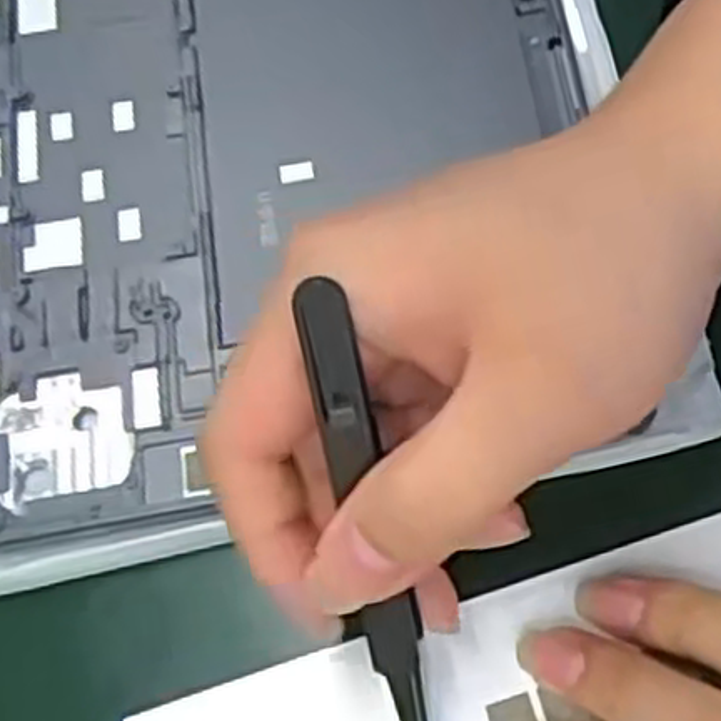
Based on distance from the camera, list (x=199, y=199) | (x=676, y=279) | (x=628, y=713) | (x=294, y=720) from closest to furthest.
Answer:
(x=676, y=279) → (x=628, y=713) → (x=294, y=720) → (x=199, y=199)

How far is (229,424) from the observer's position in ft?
0.714

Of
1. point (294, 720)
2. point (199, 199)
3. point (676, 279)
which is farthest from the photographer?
point (199, 199)

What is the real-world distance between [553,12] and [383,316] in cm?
15.2

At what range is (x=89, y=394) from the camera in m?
0.295

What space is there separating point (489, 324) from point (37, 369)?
5.52 inches

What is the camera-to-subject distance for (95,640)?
27.2cm

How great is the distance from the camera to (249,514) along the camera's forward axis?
222 mm

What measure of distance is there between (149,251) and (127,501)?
6.8cm

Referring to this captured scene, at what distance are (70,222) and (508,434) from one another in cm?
15.9

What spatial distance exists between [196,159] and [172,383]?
6.6cm

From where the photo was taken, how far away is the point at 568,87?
30.8cm

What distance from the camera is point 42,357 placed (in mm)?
299

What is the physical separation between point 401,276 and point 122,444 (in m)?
0.109

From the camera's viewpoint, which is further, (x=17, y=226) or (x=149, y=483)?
(x=17, y=226)

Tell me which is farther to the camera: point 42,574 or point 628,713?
point 42,574

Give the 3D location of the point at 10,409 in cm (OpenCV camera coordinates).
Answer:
(-8.4, 1.2, 29.5)

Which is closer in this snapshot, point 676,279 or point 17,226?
point 676,279

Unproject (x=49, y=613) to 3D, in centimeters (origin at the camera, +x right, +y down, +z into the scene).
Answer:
(-7.0, 5.8, 27.7)

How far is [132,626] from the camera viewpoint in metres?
0.272

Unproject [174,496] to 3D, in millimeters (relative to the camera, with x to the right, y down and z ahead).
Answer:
(-43, 32, 279)

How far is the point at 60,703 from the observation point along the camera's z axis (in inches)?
10.56

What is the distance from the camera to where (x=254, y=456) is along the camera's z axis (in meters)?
0.218
